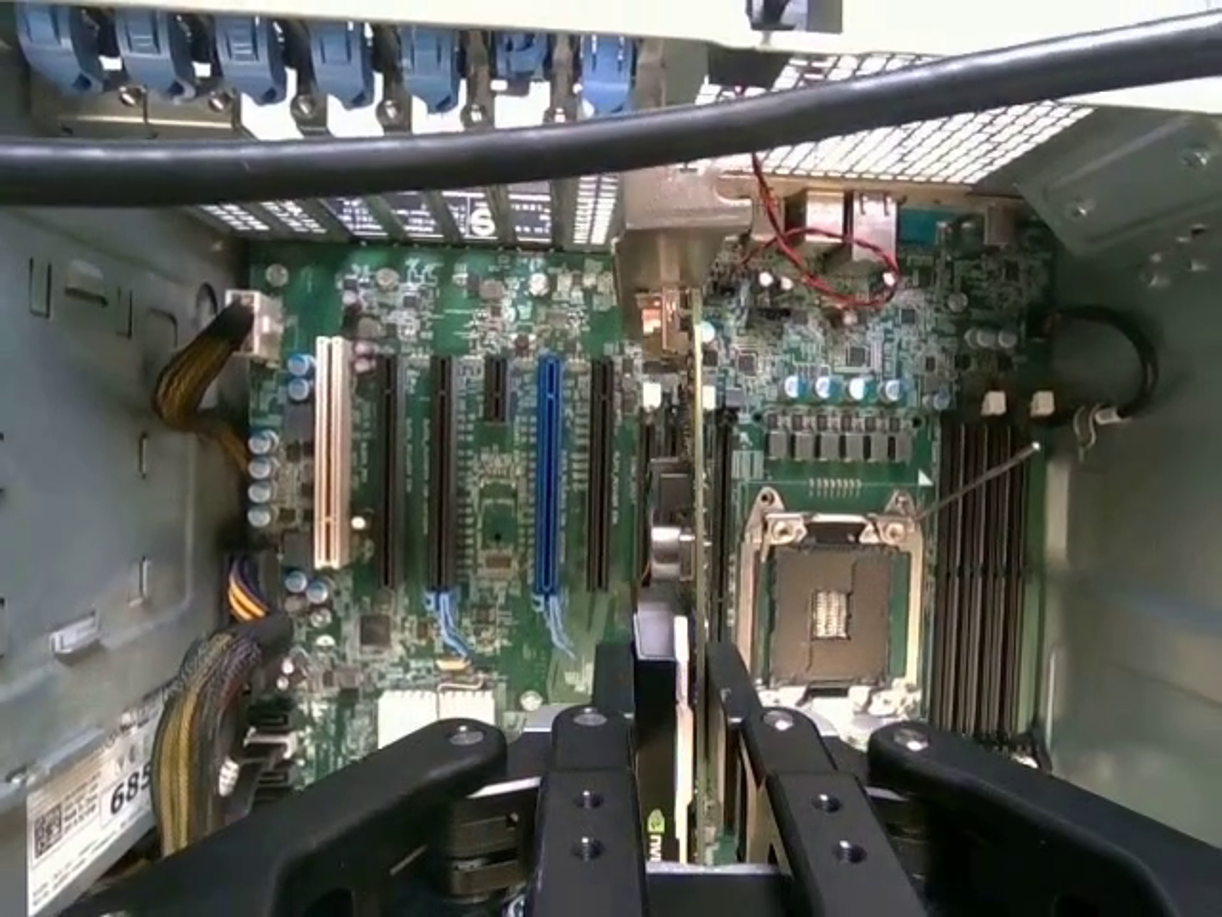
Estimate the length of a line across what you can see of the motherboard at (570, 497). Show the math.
Physical size ≈ 27.3 cm
Opposite edges: (248, 514), (938, 479)
Size in pixels = √((938 − 248)² + (514 − 479)²) = 691 px
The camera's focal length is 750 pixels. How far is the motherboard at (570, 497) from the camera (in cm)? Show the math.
Depth = focal length × physical size ÷ size in pixels = 750 × 27.3 ÷ 691 = 29.6 cm
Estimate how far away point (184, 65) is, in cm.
16.9
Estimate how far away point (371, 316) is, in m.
0.291
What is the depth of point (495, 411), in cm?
28.7
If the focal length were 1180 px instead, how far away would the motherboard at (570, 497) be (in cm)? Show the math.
Depth = focal length × physical size ÷ size in pixels = 1180 × 27.3 ÷ 691 = 46.6 cm
